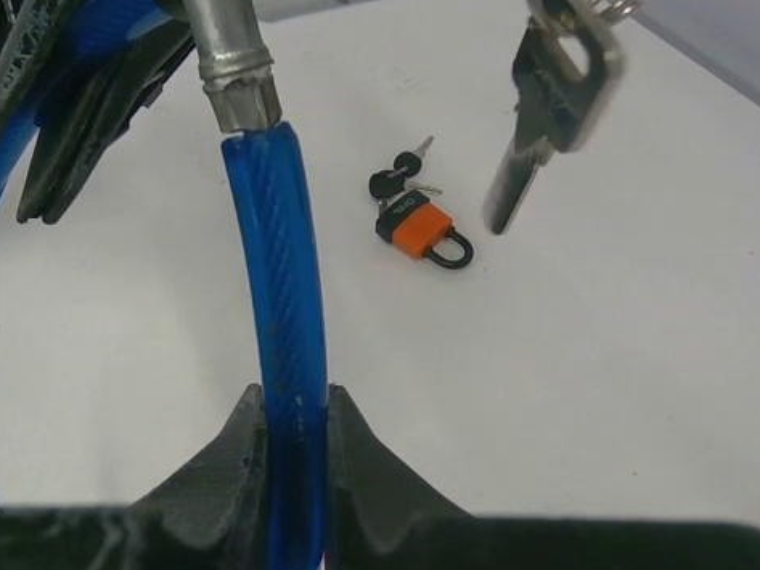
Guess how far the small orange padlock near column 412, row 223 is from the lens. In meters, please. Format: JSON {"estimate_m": 0.469}
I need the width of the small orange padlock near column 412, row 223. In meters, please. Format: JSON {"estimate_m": 0.043}
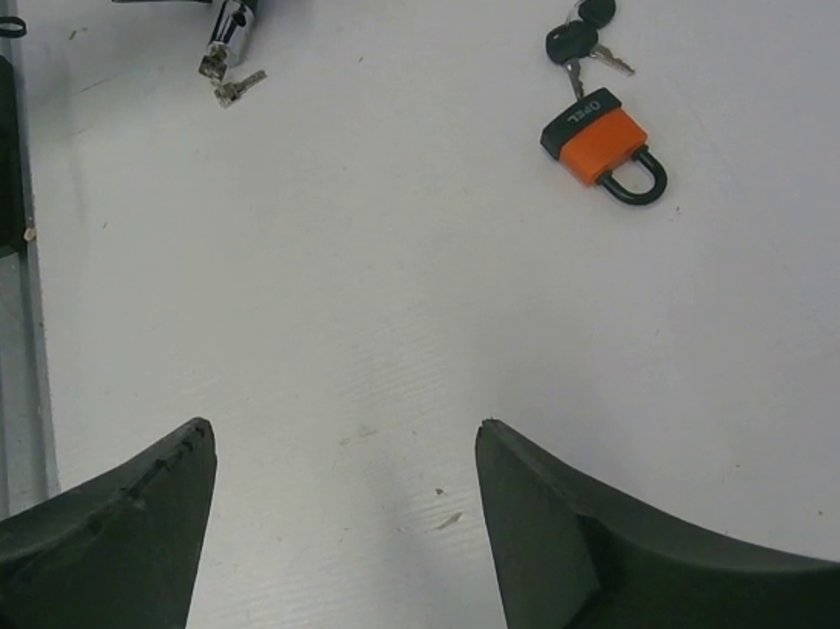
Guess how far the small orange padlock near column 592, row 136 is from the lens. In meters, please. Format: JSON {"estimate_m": 0.337}
